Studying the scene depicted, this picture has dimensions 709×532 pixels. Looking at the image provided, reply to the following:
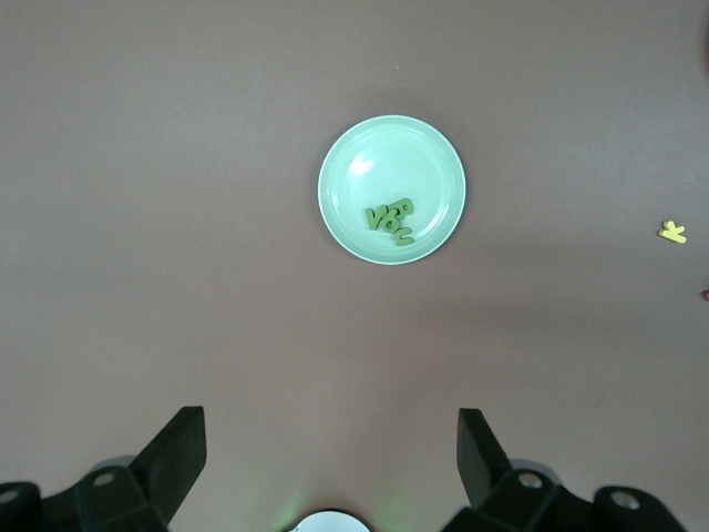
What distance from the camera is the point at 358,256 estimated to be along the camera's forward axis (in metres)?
0.603

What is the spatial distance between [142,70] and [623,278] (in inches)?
29.18

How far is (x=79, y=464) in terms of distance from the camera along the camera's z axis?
29.26 inches

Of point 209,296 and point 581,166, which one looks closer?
point 581,166

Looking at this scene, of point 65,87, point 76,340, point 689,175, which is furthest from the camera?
point 76,340

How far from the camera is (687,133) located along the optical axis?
56.0 centimetres

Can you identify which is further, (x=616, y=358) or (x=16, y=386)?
(x=16, y=386)

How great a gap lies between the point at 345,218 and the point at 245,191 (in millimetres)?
152

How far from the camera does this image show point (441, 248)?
2.025 ft

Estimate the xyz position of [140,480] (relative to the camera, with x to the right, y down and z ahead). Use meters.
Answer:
(-0.058, 0.055, 0.112)

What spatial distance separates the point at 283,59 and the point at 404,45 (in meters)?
0.165

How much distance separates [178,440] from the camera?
0.129 m

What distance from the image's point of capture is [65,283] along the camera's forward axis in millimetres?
675

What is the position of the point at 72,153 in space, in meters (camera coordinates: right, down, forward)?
(-0.424, -0.174, 0.632)

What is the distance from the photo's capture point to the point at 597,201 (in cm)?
58.7

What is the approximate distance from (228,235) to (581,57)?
1.767 feet

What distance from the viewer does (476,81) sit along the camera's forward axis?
56.8 cm

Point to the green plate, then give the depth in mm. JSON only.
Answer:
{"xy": [377, 156], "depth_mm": 595}

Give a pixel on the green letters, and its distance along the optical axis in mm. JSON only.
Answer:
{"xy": [390, 220], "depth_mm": 602}
